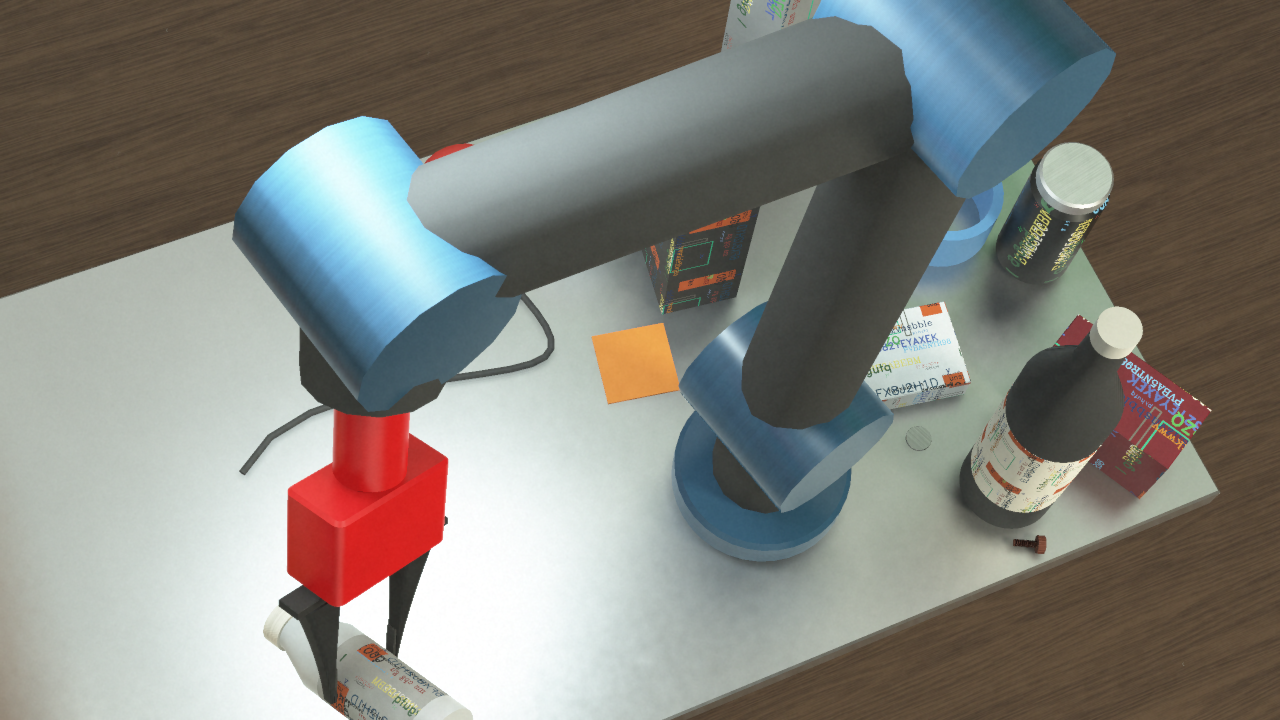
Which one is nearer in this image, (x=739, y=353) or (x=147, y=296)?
(x=739, y=353)

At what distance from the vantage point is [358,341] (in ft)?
3.07

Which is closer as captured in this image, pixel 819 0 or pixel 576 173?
pixel 576 173

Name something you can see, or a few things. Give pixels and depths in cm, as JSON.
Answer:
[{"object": "coin", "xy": [918, 438], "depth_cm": 150.9}, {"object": "box", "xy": [919, 359], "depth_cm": 150.8}]

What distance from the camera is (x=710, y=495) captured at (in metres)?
1.44

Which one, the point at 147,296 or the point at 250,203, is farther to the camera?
the point at 147,296

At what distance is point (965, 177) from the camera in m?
0.94

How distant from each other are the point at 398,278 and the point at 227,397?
0.60 meters

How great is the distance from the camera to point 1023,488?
140.4cm

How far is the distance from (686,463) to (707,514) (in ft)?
0.14

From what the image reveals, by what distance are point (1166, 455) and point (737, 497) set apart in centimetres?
32.9

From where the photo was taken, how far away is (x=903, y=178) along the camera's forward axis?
1.01m

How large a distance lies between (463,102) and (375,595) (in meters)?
1.00

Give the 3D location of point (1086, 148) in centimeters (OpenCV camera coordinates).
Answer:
(34.6, -16.4, 146.6)

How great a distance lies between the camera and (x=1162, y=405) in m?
1.46

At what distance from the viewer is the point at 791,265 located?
45.56 inches

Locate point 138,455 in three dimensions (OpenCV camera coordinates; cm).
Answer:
(-38.8, 7.4, 146.2)

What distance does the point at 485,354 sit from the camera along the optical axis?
1515 millimetres
